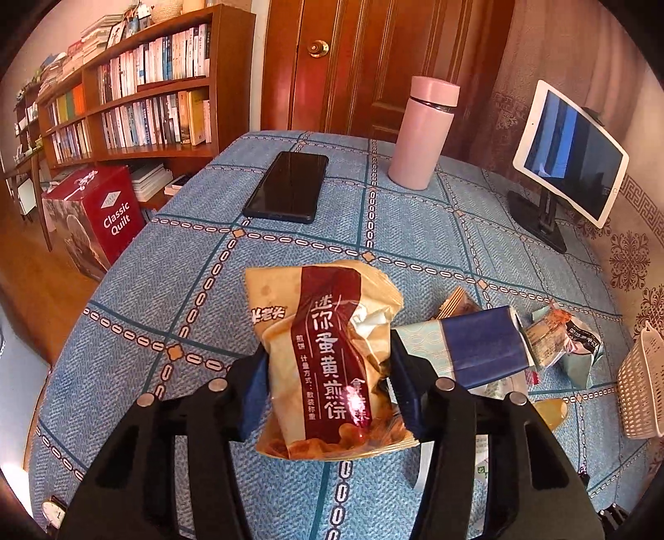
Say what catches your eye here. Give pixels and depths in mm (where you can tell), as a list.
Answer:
- stand (545, 216): 325 mm
- red box (96, 216)
- phone (289, 187): 288 mm
- navy-and-teal packet (477, 349): 143 mm
- yellow snack bag (328, 353): 93 mm

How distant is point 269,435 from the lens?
9.1cm

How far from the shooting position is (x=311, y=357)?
93 millimetres

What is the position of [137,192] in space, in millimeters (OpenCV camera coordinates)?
(-886, -367, 894)

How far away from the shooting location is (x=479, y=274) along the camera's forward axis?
241 mm

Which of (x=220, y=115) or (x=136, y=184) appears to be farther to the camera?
(x=136, y=184)

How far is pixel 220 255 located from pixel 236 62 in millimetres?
803

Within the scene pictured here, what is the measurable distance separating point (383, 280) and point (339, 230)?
0.480 feet

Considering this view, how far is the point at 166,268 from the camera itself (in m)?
0.20

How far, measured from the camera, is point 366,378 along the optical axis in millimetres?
91

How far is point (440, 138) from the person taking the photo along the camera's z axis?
284 millimetres

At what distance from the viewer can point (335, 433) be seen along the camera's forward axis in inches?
3.23

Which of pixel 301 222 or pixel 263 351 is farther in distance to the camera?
pixel 301 222

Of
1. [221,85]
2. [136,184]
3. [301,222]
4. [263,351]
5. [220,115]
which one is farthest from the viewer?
[136,184]

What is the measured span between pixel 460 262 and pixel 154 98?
1.13 metres

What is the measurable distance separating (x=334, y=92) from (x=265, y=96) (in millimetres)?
271

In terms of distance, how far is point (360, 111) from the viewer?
0.80 m

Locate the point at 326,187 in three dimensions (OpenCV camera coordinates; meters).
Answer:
(-0.004, -0.106, 0.310)
